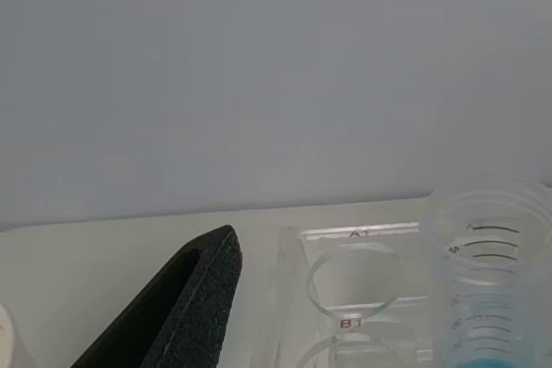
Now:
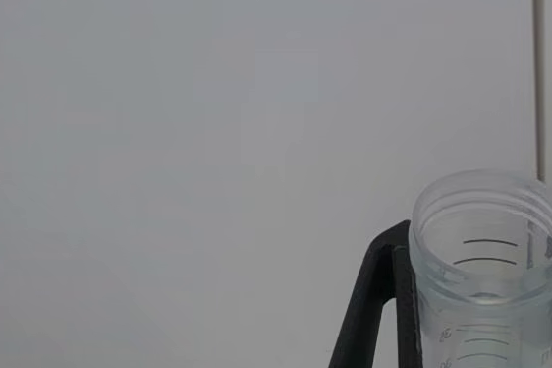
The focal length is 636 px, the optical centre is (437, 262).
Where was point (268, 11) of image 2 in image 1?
out of view
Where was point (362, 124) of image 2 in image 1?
out of view
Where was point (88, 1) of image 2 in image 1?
out of view
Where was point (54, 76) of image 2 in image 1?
out of view
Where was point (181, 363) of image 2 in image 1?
out of view
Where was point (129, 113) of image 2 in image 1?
out of view
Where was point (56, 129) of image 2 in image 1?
out of view
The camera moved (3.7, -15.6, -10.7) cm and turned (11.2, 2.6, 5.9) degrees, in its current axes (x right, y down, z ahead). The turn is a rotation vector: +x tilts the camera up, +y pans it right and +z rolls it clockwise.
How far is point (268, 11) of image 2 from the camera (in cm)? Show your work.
In image 1: out of view, so can't triangulate
Depth ≈ 23.7 cm
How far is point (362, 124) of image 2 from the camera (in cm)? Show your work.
In image 1: out of view, so can't triangulate
Depth ≈ 26.9 cm
